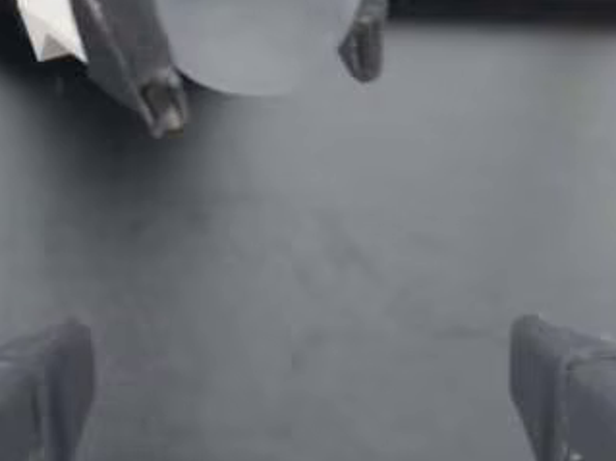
<question>distance from camera to pixel 284,442?</question>
<answer>Approximately 393 mm.</answer>
<question>Do you think pixel 333,377 or pixel 331,116 is closer to the camera?</question>
<answer>Pixel 333,377 is nearer the lens.</answer>
<question>From where this photo was taken, how far away is pixel 188,284?</question>
<answer>Depth: 448 mm.</answer>
<question>At what distance from the camera does pixel 317,172 appear?</question>
<answer>About 507 mm.</answer>
<question>Find the depth of pixel 122,47.</question>
<answer>Roughly 210 mm.</answer>
<question>Distance from camera to pixel 412,240: does it exceed 1000 mm? Yes or no?</question>
<answer>No</answer>
<question>In the actual world, pixel 331,116 is how far from pixel 412,240?</question>
<answer>Around 87 mm.</answer>
<question>Give the 3D distance separating pixel 188,284 and pixel 284,442.</question>
<answer>Looks like 81 mm.</answer>
